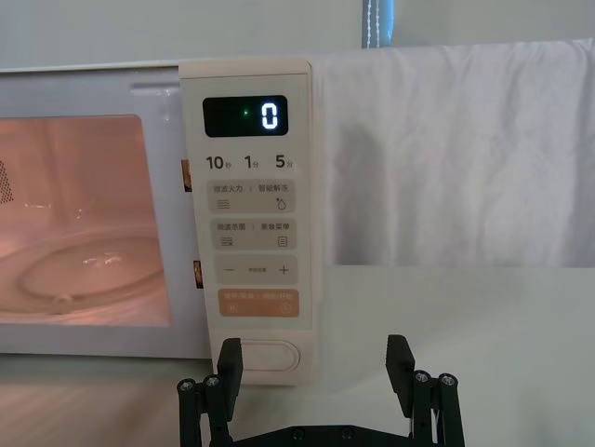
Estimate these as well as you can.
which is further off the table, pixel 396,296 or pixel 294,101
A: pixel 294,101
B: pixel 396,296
A
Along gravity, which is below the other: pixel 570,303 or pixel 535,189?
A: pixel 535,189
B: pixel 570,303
B
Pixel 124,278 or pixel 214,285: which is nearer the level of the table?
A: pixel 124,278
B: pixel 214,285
A
